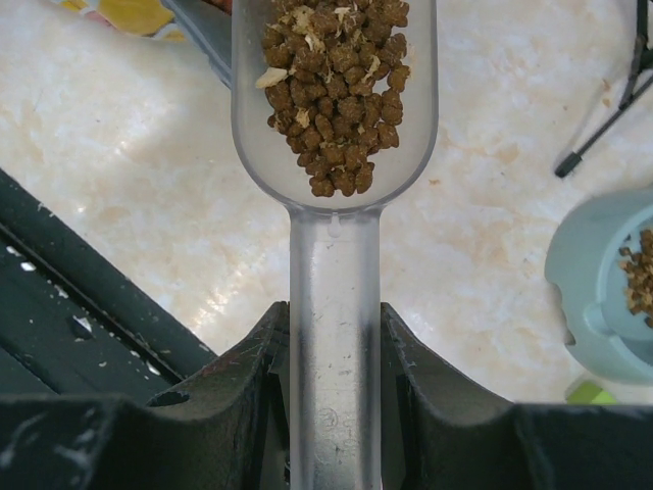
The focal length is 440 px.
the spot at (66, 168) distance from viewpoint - 356 mm
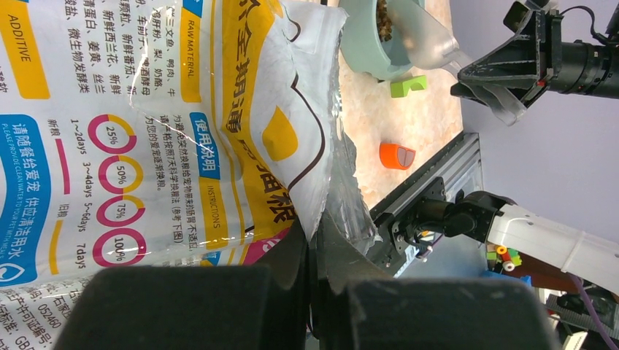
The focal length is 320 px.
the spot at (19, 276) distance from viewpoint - 177 mm
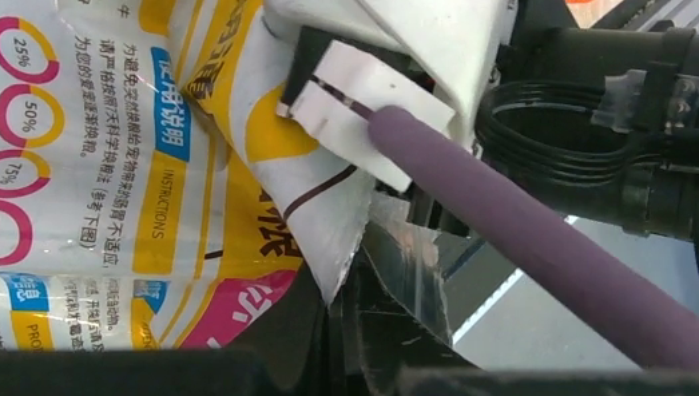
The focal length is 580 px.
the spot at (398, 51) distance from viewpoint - 109 mm
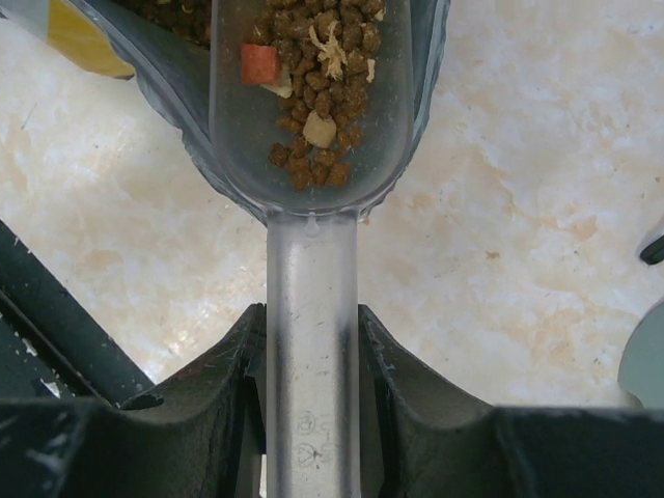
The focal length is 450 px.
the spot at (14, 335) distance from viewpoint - 284 mm
